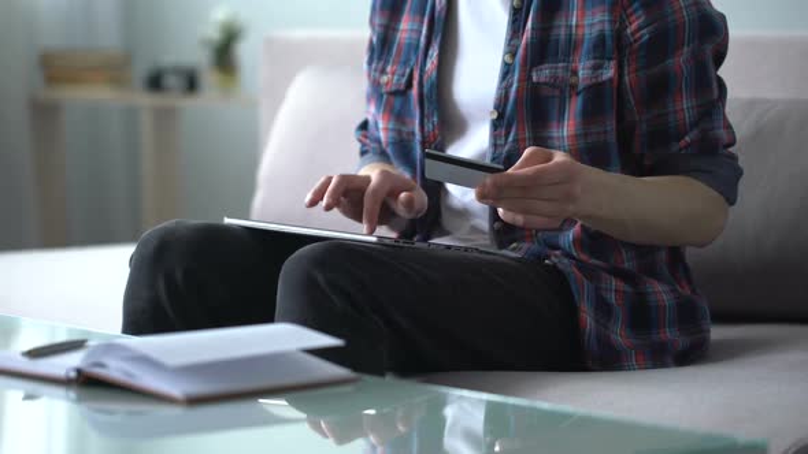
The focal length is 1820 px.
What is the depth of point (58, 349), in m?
1.593
